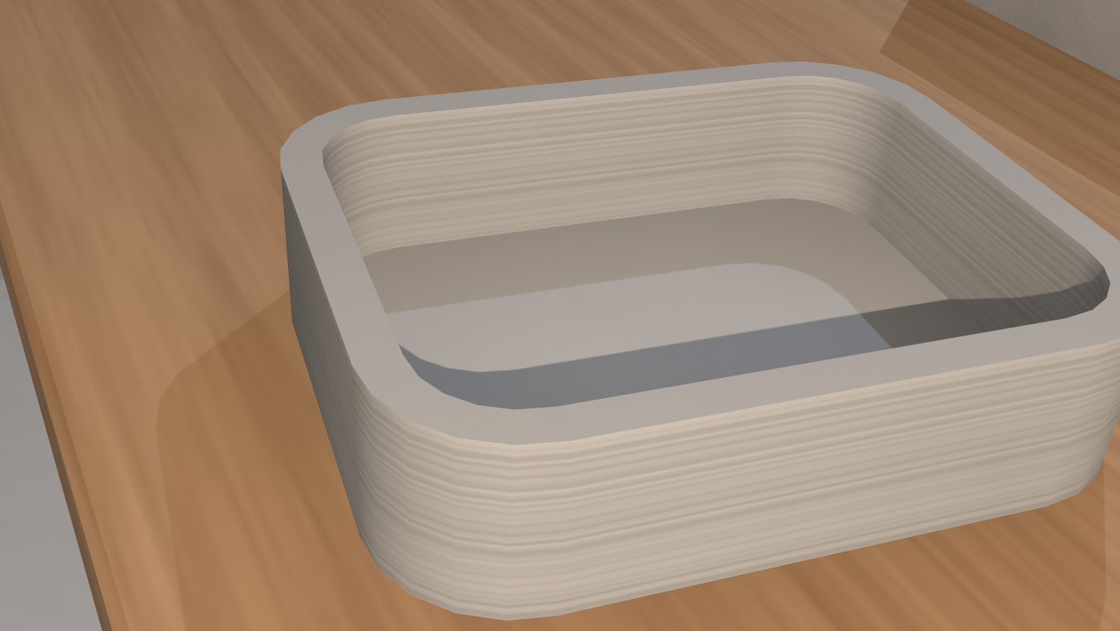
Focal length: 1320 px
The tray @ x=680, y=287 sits 250 mm from the camera.
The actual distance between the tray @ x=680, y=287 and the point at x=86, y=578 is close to 1070 mm.
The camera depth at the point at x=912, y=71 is 351 mm.
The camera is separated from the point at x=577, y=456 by 168 mm.
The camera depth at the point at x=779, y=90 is 267 mm.
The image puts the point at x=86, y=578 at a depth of 1190 mm.
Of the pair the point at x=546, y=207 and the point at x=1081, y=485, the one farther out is the point at x=546, y=207.
